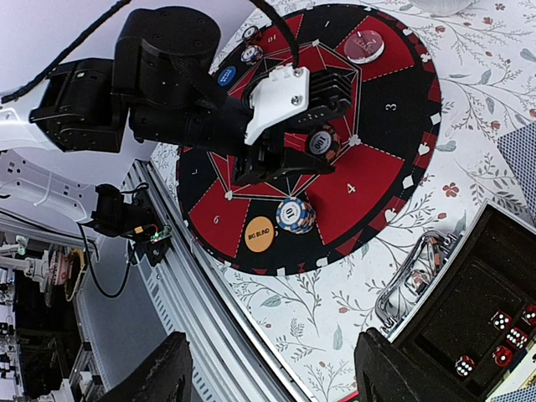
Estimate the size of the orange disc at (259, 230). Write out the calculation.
Real size ~ 4.9 cm
Edges: (259, 216), (259, 252)
Size in the image = 252 - 216 = 36 px
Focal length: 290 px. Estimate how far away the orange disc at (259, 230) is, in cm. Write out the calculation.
Distance = focal length * real size / size in the image = 290 * 4.9 / 36 = 39.5 cm
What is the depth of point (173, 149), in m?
0.584
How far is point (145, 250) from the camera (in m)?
0.535
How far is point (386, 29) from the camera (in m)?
0.345
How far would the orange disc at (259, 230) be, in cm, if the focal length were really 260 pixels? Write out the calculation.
Distance = focal length * real size / size in the image = 260 * 4.9 / 36 = 35.4 cm
